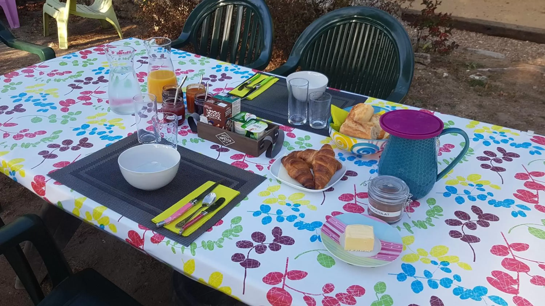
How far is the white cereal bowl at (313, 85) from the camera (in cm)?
172.2
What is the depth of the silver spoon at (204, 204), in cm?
108.6
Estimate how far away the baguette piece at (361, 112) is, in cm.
137.0
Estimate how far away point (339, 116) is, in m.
1.41
